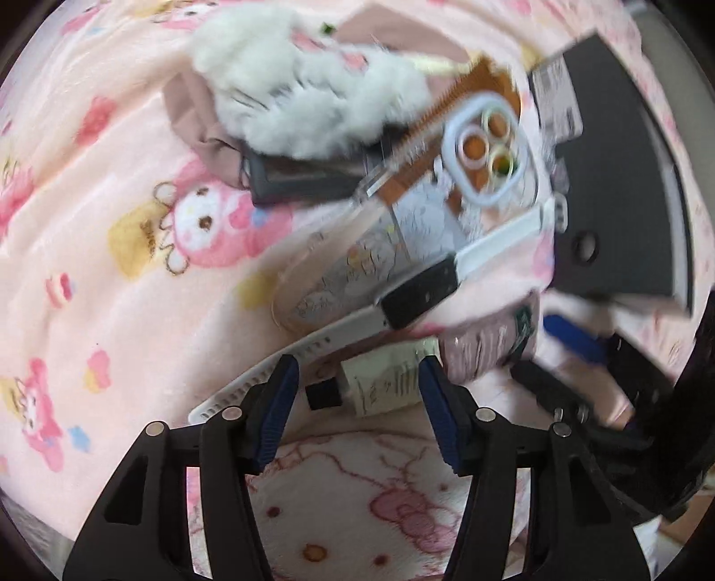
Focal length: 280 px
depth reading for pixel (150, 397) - 10.3 centimetres
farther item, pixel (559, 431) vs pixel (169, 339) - Pixel (169, 339)
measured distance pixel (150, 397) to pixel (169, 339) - 3.6 centimetres
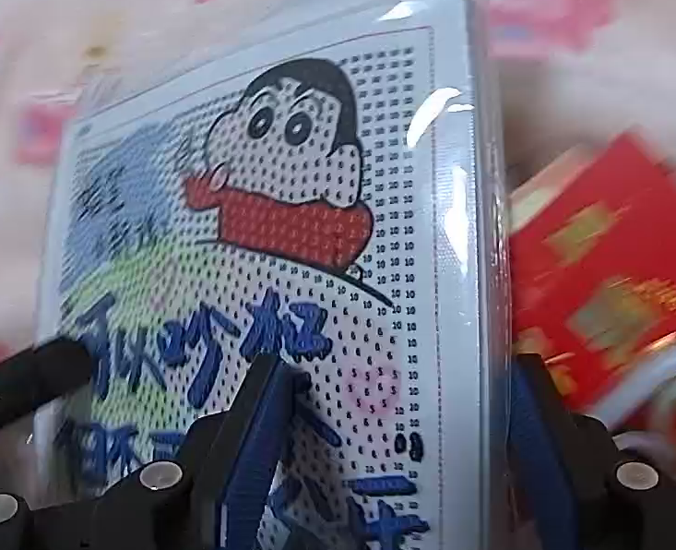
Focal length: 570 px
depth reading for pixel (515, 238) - 12.3 centimetres
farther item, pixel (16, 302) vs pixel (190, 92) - Pixel (16, 302)
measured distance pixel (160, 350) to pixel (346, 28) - 10.4 centimetres
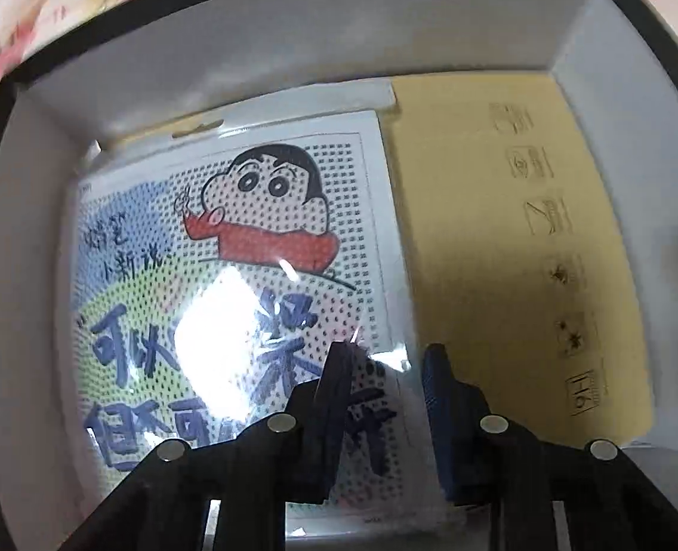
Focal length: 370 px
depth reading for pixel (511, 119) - 15.9 centimetres
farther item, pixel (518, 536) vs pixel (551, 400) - Pixel (551, 400)
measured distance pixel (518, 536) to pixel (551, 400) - 10.9 centimetres
